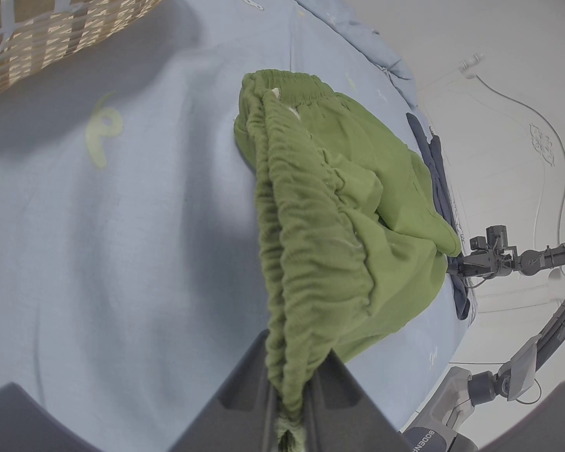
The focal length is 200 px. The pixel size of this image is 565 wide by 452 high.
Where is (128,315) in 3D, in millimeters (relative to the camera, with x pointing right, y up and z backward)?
(-72, -41, -75)

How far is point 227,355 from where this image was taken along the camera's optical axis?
0.096m

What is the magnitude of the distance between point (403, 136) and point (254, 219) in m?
0.529

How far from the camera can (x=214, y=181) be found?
120mm

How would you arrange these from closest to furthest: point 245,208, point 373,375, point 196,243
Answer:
point 196,243
point 245,208
point 373,375

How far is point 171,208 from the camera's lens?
0.100 metres

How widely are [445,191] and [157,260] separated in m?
0.866

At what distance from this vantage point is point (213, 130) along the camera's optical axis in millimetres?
127

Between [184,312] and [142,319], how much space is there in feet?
0.069

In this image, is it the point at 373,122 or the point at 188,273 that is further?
the point at 373,122

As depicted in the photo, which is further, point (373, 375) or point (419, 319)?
point (419, 319)

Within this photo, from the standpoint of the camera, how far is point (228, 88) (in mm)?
144

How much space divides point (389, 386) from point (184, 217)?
266mm

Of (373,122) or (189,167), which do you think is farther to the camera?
(373,122)

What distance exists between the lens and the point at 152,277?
8.7 cm

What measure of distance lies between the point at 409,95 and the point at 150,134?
3.329ft

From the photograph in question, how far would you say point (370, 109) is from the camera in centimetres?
34.3

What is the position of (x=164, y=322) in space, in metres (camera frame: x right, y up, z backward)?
(-0.058, -0.047, -0.084)

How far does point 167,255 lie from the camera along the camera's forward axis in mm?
94

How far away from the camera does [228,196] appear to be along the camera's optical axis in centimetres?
12.3

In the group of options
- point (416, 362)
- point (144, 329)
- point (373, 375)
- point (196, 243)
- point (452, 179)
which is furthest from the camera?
point (452, 179)

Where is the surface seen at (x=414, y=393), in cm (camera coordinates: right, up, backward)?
(19.9, -25.3, -20.8)
